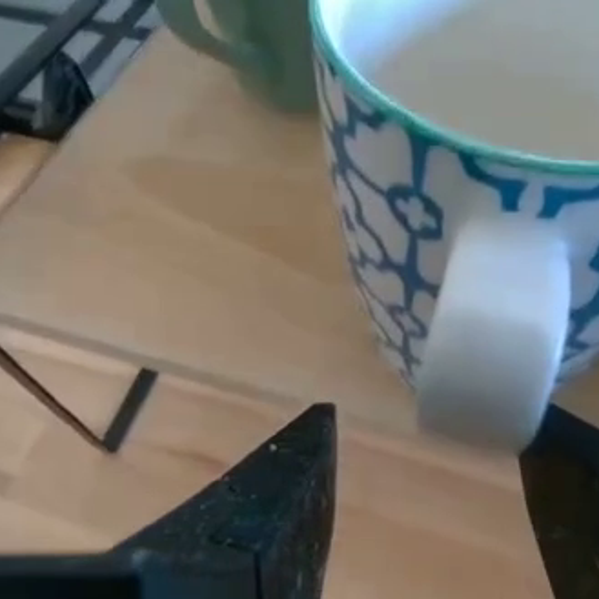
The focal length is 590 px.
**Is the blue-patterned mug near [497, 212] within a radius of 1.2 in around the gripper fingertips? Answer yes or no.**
No

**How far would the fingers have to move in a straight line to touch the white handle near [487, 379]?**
That's about 3.7 cm.

